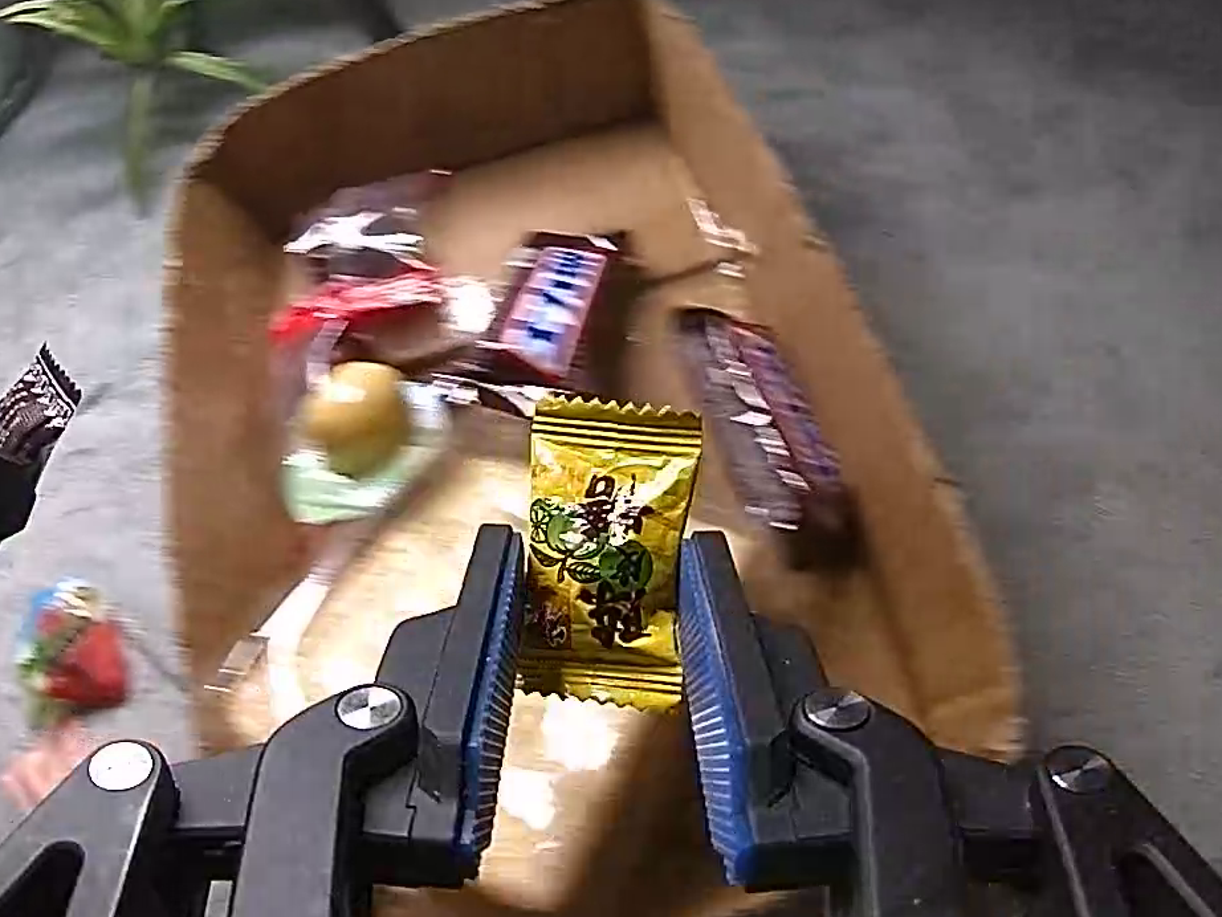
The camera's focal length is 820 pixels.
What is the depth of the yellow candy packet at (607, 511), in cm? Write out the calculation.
Actual size ≈ 4.7 cm
Endpoints: (587, 699), (620, 403)
Apparent size = √((620 - 587)² + (699 - 403)²) = 298 px
Distance = focal length · actual size / apparent size = 820 · 4.7 / 298 = 12.9 cm
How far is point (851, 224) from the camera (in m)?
0.272
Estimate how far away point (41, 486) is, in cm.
27.2
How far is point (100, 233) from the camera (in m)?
0.335
